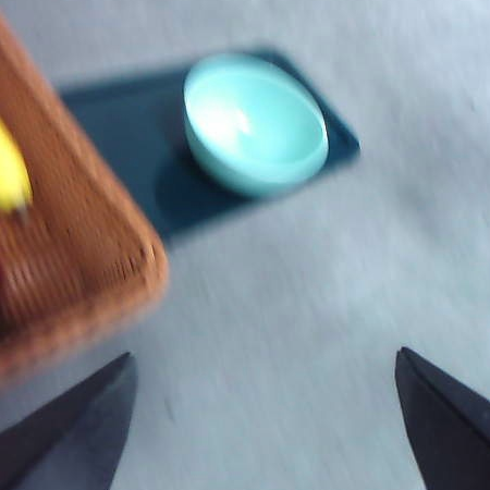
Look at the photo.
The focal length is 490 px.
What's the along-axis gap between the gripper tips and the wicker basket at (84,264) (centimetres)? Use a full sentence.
For the fingertips to be even with the wicker basket at (84,264), the arm must advance 19.5 centimetres.
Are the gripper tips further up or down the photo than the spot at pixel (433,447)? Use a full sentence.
In the photo, the gripper tips appear further up.
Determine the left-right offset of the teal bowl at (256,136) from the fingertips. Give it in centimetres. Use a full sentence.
With respect to the gripper tips, the lateral displacement of the teal bowl at (256,136) is 1.2 centimetres left.
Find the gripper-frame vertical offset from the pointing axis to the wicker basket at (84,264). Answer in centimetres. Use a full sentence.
In the gripper frame, the vertical correction needed to align with the wicker basket at (84,264) is 5.4 centimetres down.
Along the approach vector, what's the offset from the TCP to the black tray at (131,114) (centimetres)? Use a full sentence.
The along-axis distance from the fingertips to the black tray at (131,114) works out to 33.0 centimetres.
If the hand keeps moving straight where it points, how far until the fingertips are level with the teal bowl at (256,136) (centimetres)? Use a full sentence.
Along the tool axis, the teal bowl at (256,136) sits beyond the tool tip by 35.8 centimetres.
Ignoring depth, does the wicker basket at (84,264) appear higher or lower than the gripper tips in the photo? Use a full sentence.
In the photo, the wicker basket at (84,264) appears higher than the gripper tips.
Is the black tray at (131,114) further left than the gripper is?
Yes
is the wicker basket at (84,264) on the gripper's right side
No
